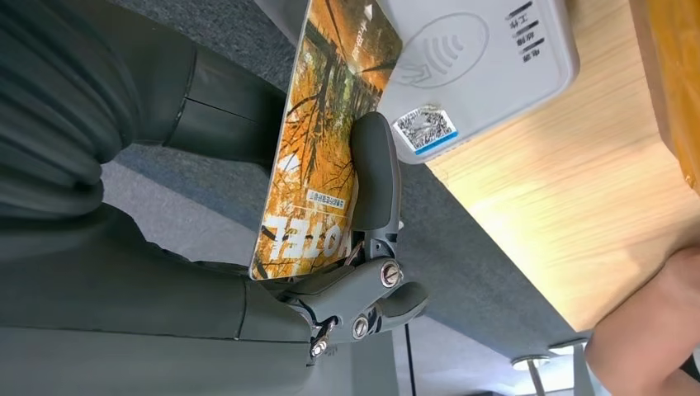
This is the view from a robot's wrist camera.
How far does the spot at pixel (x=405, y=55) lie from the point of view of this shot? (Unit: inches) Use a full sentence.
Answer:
Judging by eye, the spot at pixel (x=405, y=55) is 5.4 inches from the camera.
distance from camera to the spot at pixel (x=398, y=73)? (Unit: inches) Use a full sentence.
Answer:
The photo places the spot at pixel (x=398, y=73) at a depth of 5.7 inches.
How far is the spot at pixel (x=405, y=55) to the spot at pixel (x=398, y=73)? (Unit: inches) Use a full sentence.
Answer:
Measured point to point, the spot at pixel (x=405, y=55) and the spot at pixel (x=398, y=73) are 0.3 inches apart.
